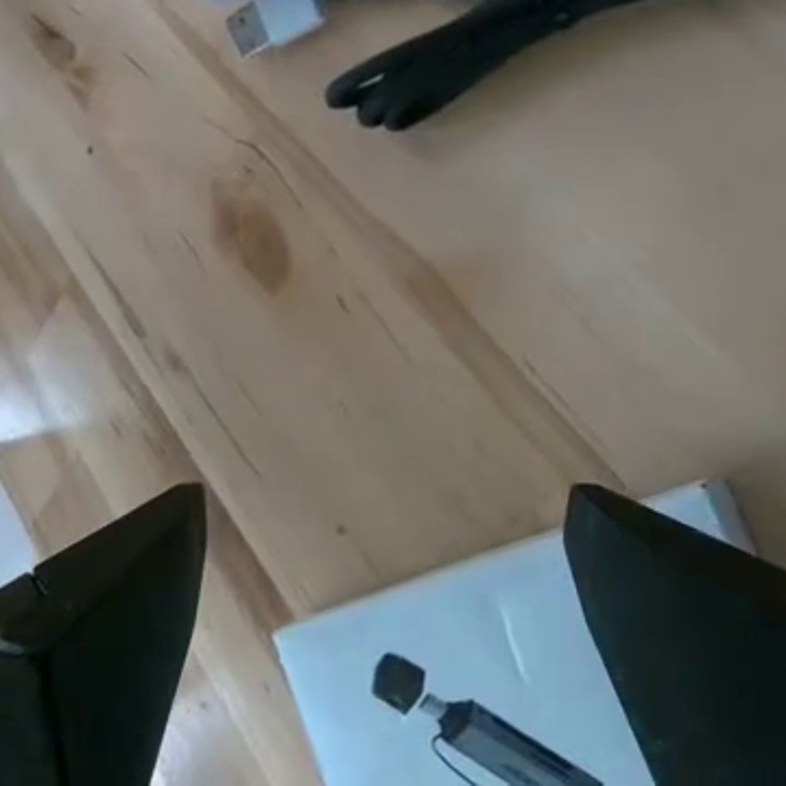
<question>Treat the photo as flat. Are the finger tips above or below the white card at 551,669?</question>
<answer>above</answer>
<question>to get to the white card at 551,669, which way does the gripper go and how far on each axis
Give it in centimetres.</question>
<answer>3.5 cm to the right, 5.0 cm down, 2.5 cm forward</answer>
